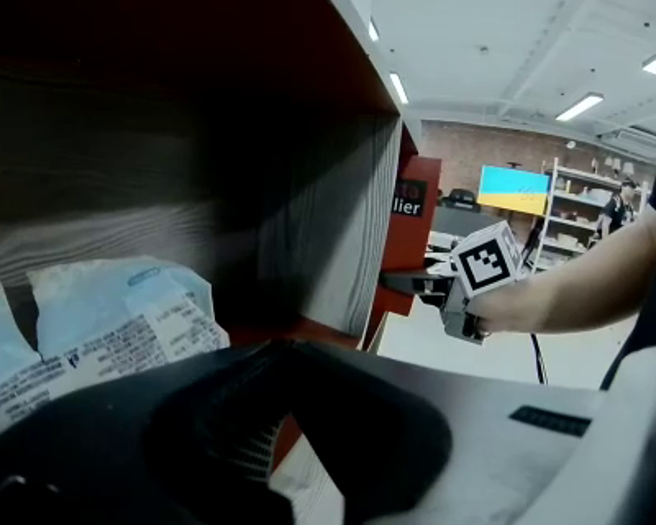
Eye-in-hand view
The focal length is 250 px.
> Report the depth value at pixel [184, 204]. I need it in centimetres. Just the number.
16.7
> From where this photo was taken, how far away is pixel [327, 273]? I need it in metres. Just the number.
0.244
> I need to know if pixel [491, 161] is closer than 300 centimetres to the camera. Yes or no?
No.
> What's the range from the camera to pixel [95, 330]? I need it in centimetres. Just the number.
7.7
